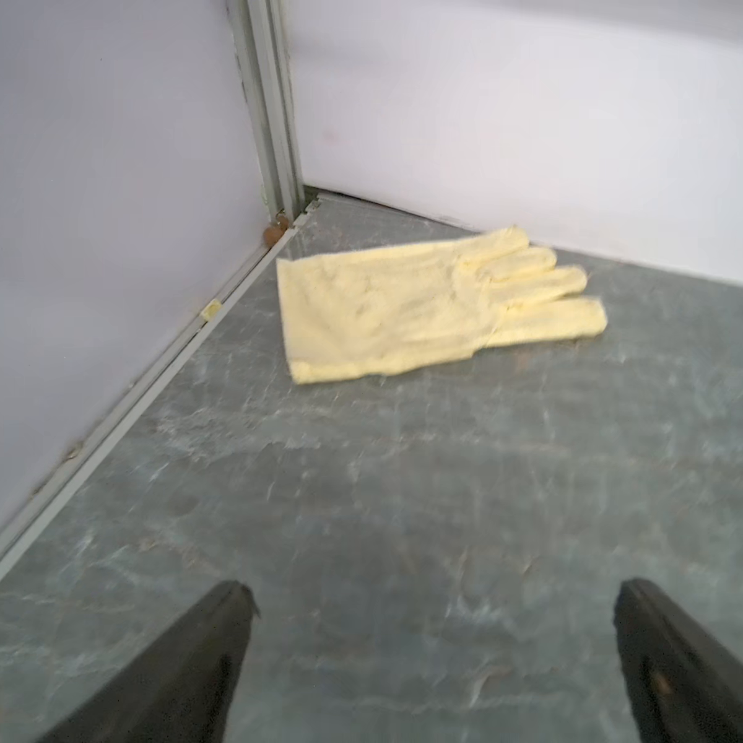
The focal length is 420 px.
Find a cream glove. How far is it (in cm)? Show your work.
Location: (385, 311)
Endpoints: (283, 324), (585, 282)
Span in pixels = sqrt((585 - 283)^2 + (324 - 282)^2) = 305 px
Real span ≈ 24.3 cm
Distance = focal length * real span / span in pixels = 420 * 24.3 / 305 = 33.5 cm
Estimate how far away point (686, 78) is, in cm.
32.8
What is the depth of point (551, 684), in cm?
18.2
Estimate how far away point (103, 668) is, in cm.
17.6
